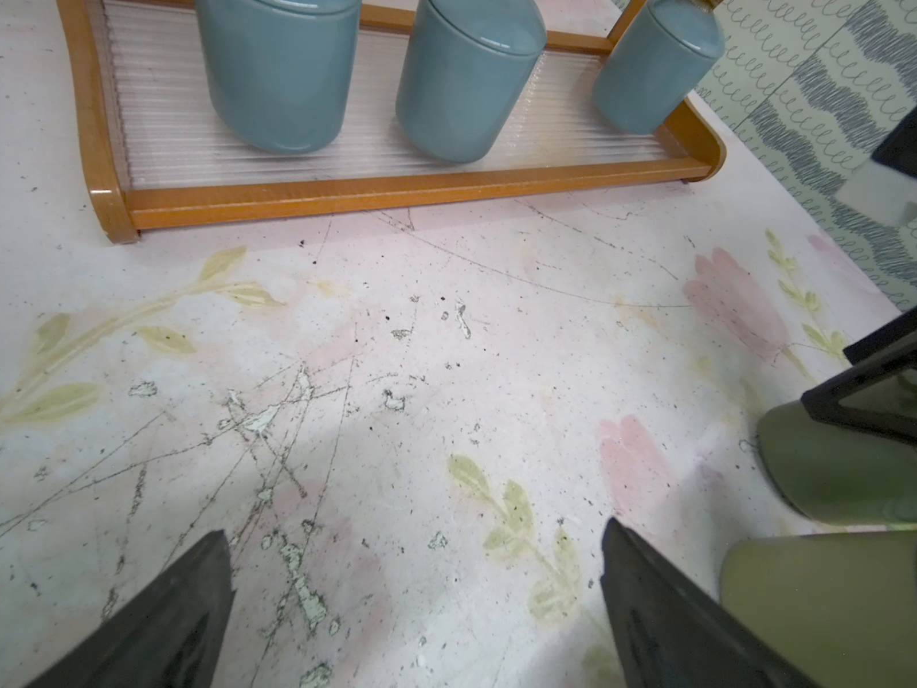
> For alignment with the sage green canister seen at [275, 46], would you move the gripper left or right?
left
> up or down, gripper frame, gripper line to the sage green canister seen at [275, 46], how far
up by 4.6 inches
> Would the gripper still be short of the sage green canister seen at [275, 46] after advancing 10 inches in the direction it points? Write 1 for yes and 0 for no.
0
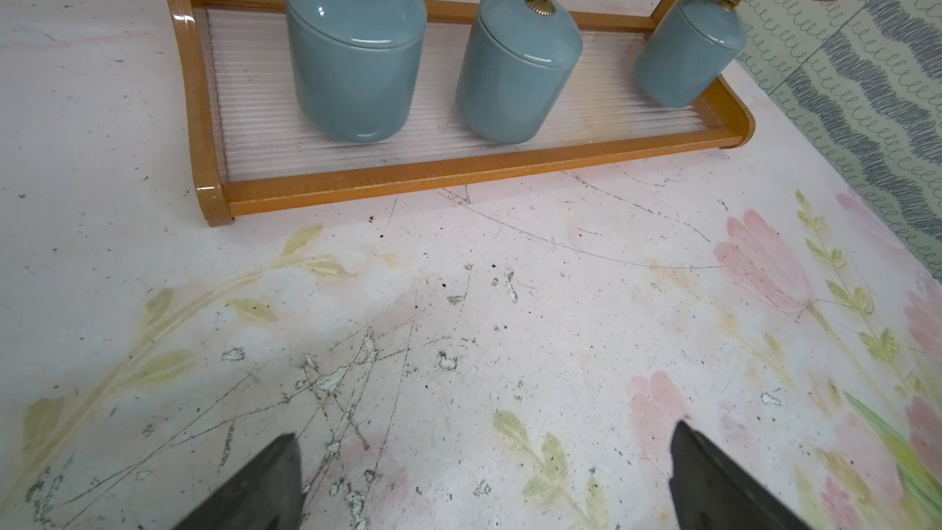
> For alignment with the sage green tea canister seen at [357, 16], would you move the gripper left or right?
left
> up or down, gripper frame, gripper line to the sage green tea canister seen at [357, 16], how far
up by 3.7 inches
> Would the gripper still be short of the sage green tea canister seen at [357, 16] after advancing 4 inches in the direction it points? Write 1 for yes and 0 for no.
1
